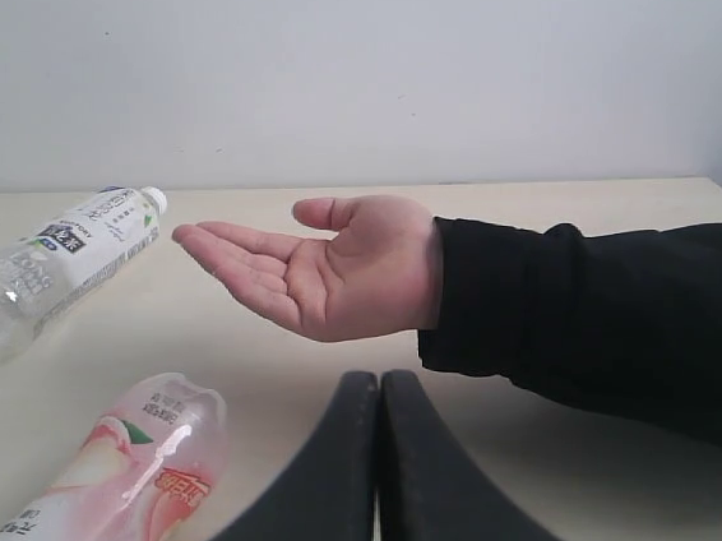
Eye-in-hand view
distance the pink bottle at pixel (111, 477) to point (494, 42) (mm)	499
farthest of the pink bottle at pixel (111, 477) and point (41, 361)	point (41, 361)
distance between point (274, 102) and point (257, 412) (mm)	342
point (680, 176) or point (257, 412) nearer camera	point (257, 412)
